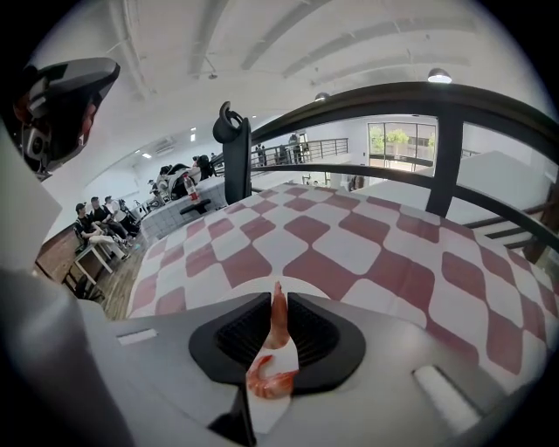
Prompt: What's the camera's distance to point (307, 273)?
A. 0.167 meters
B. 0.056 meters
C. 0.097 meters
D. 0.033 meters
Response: A

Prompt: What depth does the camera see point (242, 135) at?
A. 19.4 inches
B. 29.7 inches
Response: A

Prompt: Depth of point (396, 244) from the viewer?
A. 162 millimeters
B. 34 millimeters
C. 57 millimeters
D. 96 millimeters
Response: A

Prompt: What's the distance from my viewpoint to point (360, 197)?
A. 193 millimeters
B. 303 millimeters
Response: B

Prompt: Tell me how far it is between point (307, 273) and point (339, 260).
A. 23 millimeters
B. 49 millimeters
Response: B

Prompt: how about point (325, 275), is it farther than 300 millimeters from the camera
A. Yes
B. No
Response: B

